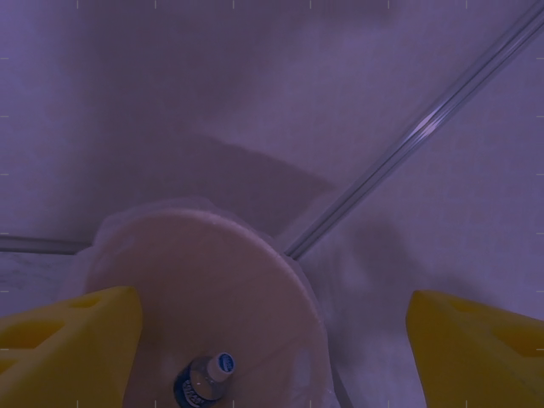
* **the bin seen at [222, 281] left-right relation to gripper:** left
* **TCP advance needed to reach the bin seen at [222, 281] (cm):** 29
